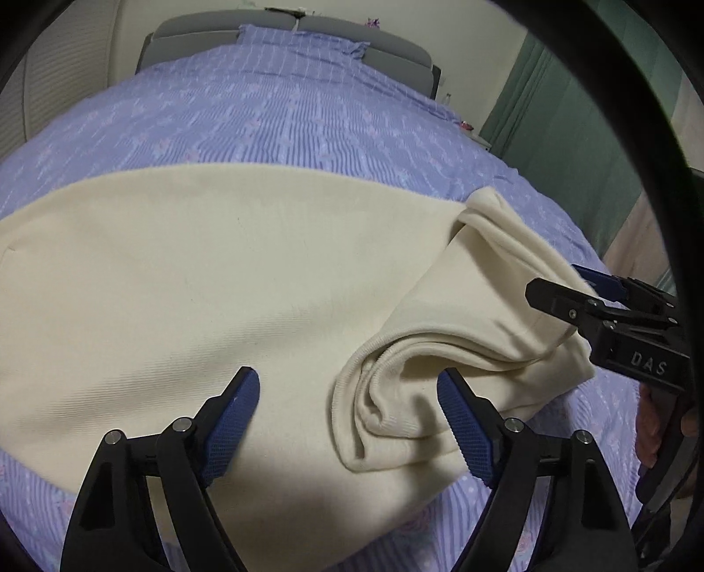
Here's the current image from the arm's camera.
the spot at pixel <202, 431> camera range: 68 millimeters.
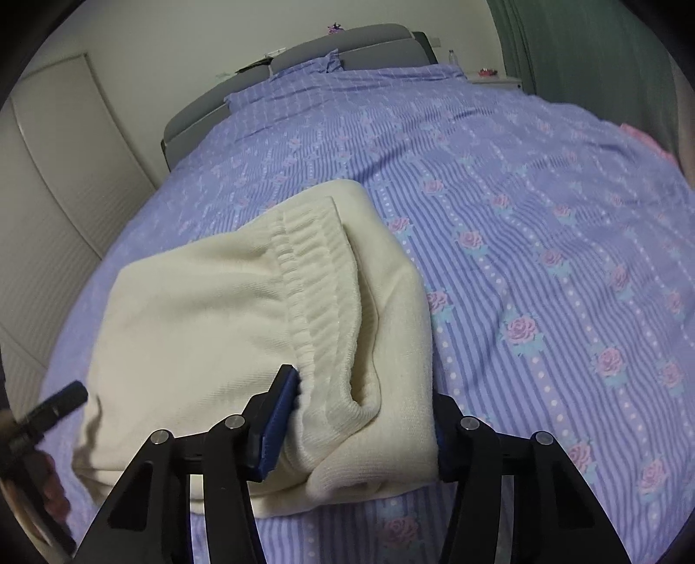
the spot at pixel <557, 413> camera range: 94 millimeters.
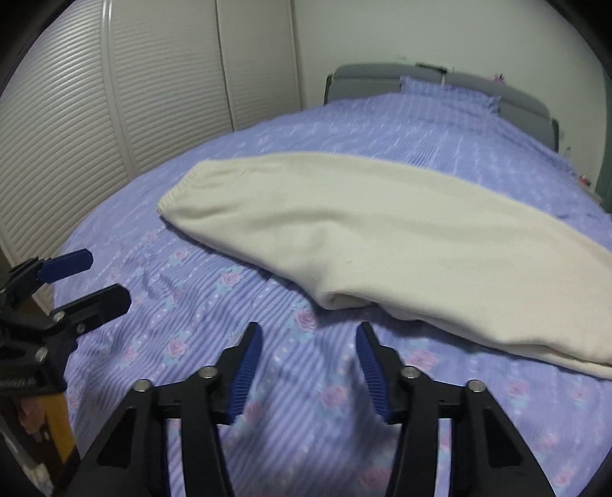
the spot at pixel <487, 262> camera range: 176 millimeters.
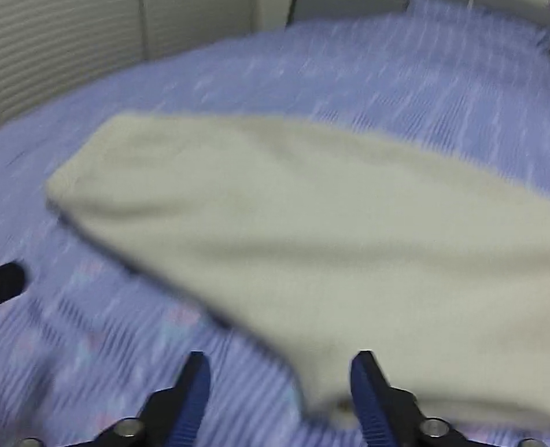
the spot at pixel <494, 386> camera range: 140 millimeters.
